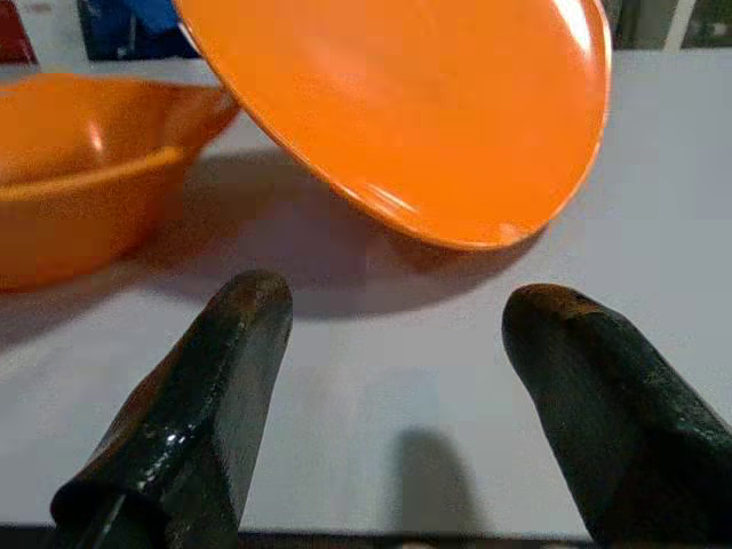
Of the spot at pixel (420, 356) and the spot at pixel (396, 88), the one in front from the camera's view is the spot at pixel (420, 356).
Compared with the spot at pixel (384, 316), the spot at pixel (534, 16) is farther from the lens by 3 inches.
The scene depth at the spot at pixel (379, 109) is 7 inches.
Looking through the camera, the spot at pixel (328, 61) is about 7 inches away.
The estimated distance from the spot at pixel (216, 446) to the spot at pixel (534, 16) is 10 inches.
